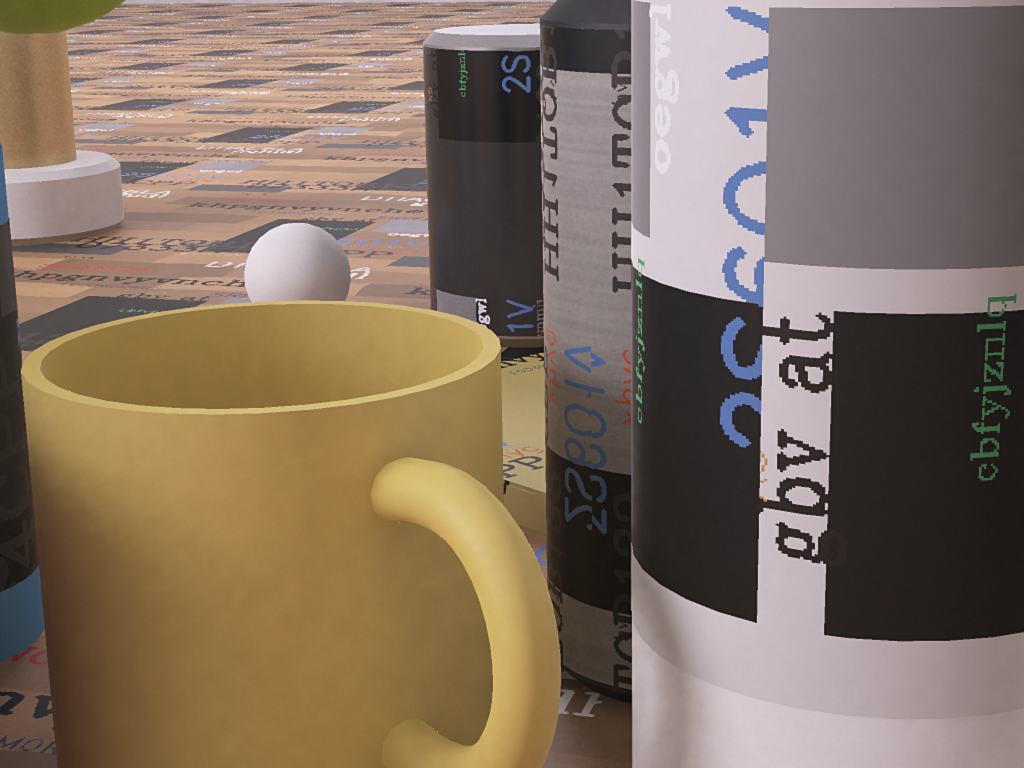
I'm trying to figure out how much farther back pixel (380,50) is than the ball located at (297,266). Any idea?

Estimated 1.471 meters.

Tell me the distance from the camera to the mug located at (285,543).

Around 0.265 meters.

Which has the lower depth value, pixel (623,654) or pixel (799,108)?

It looks like pixel (799,108) is nearer.

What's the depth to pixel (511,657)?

Its depth is about 0.246 meters.

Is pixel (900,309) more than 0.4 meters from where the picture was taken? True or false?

False

